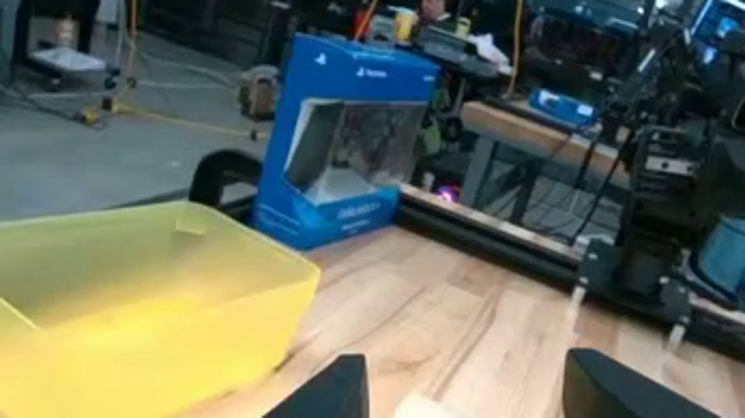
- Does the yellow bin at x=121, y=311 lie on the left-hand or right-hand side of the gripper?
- left
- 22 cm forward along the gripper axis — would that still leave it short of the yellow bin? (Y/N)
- Y
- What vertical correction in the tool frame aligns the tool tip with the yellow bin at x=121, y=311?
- 12.5 cm down
